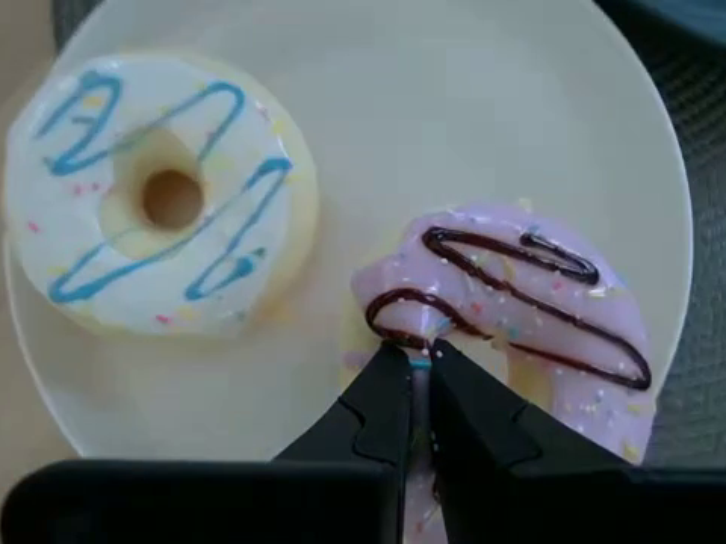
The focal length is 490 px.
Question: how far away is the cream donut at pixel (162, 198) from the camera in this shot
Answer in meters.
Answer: around 0.140 m

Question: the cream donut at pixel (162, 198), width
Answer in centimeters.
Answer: around 8.1 cm

